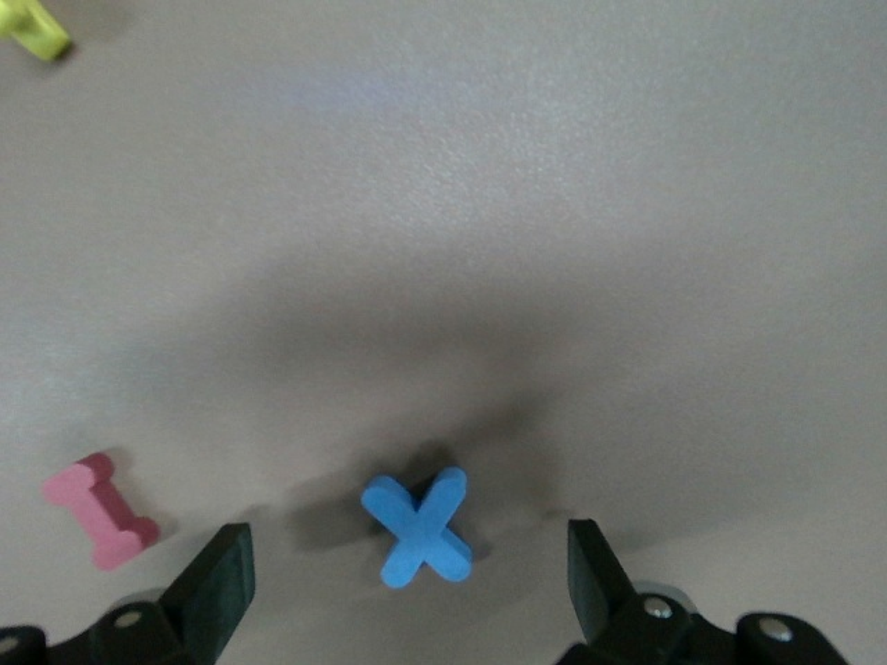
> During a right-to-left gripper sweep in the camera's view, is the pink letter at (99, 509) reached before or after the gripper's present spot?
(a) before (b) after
(b)
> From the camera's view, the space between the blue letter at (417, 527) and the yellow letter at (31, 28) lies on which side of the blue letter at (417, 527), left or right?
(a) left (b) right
(a)
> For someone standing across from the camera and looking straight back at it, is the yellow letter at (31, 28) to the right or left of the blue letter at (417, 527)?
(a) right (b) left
(a)
